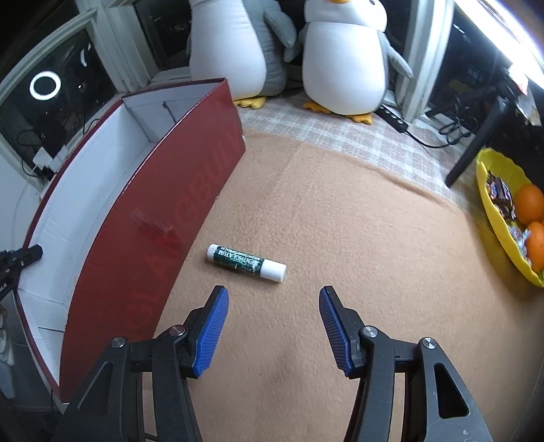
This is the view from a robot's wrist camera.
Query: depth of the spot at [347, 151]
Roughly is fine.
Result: 0.24 meters
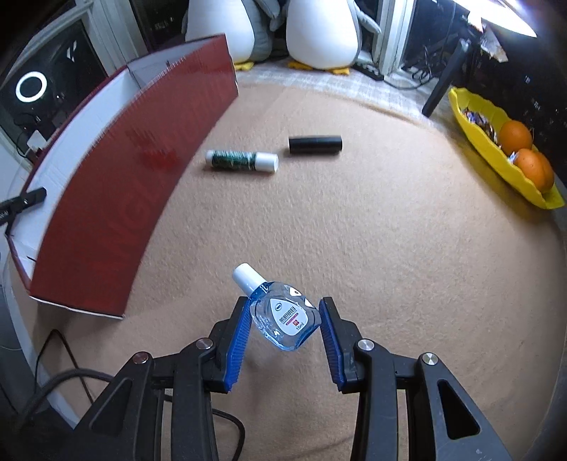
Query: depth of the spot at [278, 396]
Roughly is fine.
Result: 0.13 meters
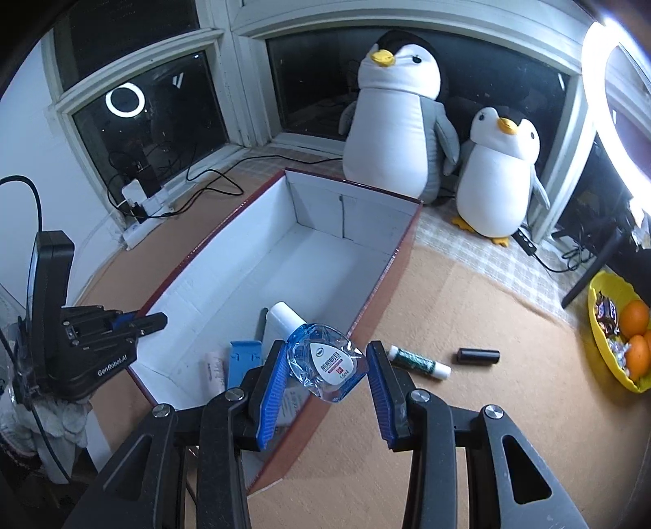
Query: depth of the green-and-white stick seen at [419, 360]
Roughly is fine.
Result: 0.24 meters
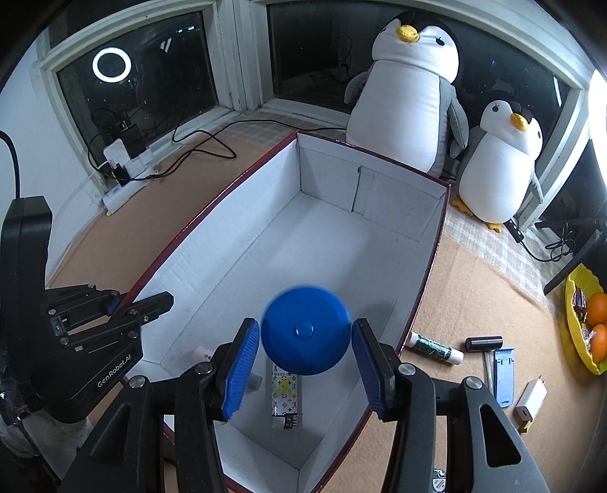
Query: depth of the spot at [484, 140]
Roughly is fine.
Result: 0.23 meters
